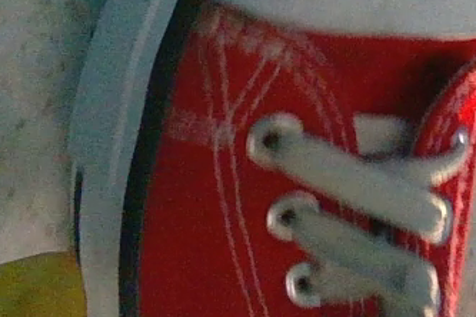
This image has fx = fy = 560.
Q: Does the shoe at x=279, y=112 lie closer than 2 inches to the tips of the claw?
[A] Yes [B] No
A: [A]
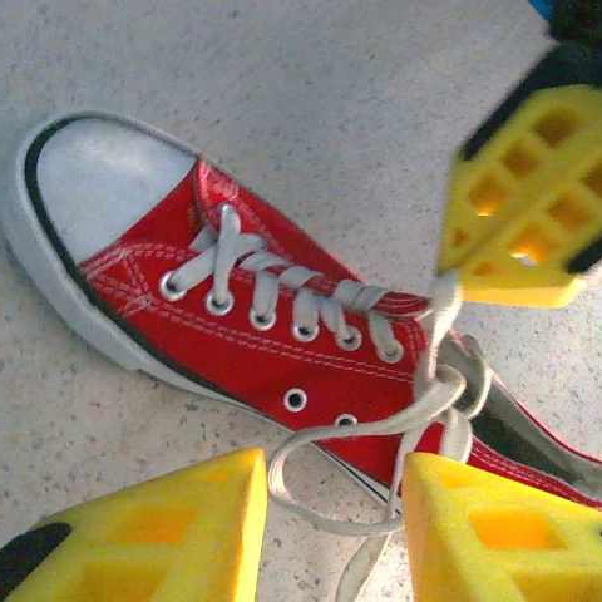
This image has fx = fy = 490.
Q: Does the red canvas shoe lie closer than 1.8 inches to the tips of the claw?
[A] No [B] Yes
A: [A]
